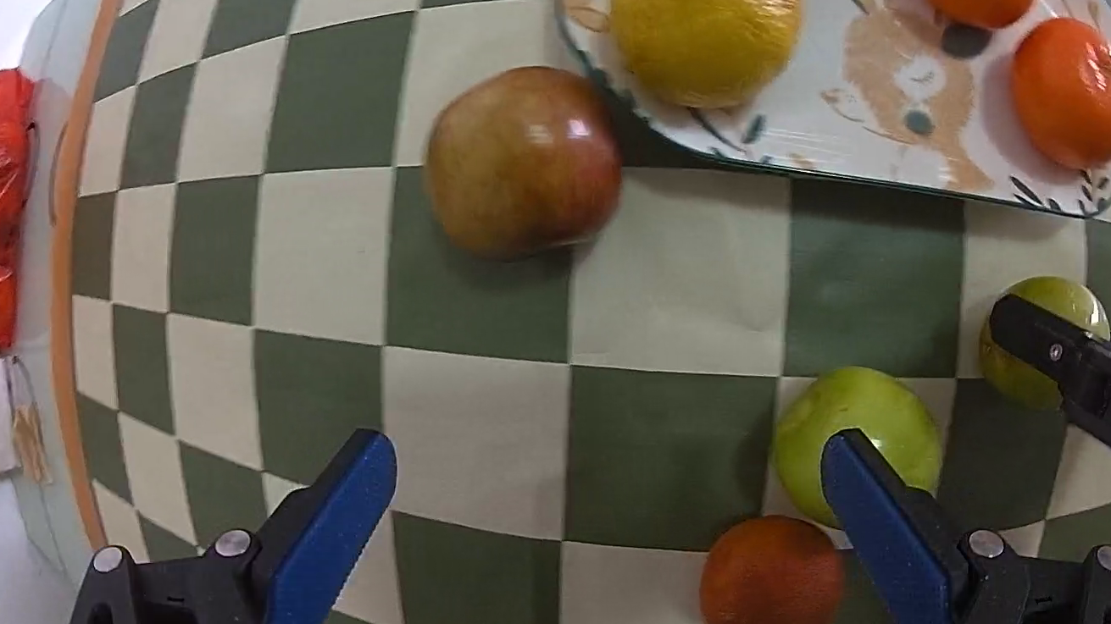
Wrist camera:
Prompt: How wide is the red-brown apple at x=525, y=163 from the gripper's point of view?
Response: The span of the red-brown apple at x=525, y=163 from edge to edge is 57 mm.

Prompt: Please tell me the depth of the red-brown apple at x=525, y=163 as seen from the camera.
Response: The red-brown apple at x=525, y=163 has a depth from the camera of 136 mm.

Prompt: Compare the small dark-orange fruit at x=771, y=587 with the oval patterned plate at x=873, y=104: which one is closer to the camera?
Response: When the small dark-orange fruit at x=771, y=587 and the oval patterned plate at x=873, y=104 are compared by distance to the camera, the closer is the small dark-orange fruit.

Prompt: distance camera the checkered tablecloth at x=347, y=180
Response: The checkered tablecloth at x=347, y=180 lies at roughly 203 mm from the camera.

